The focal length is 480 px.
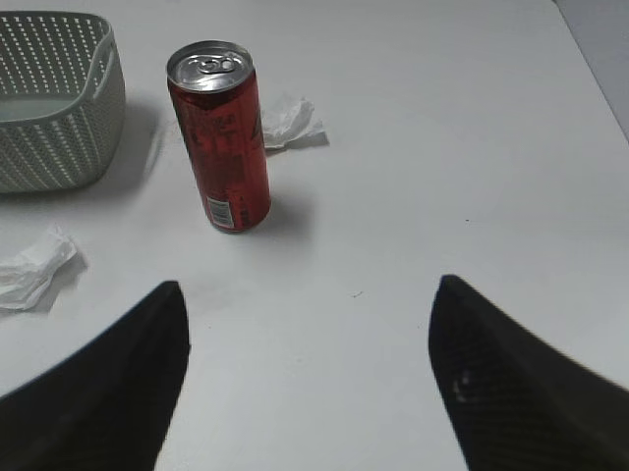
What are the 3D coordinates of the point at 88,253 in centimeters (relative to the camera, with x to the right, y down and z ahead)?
(-18.1, 2.9, 38.6)

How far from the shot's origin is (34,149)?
0.36 m

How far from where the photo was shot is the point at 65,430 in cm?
6.3

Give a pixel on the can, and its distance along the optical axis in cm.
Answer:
(221, 137), 31.5 cm

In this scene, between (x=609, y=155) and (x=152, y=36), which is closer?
(x=609, y=155)

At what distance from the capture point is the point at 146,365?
92 millimetres

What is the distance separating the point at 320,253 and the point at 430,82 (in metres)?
0.24

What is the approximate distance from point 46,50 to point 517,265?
0.46 metres

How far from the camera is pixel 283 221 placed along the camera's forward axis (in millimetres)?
403

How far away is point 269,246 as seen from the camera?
15.27 inches

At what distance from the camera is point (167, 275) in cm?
37.3

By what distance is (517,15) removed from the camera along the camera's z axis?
0.58 metres

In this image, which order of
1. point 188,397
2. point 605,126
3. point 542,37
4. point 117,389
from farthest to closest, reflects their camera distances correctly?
1. point 542,37
2. point 605,126
3. point 188,397
4. point 117,389

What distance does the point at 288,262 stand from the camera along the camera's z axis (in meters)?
0.38

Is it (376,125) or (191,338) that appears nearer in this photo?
(191,338)

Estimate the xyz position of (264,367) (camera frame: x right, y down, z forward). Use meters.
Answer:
(-0.035, 0.102, 0.328)

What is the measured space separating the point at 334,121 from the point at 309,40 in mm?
141

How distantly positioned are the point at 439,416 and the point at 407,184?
0.20 m
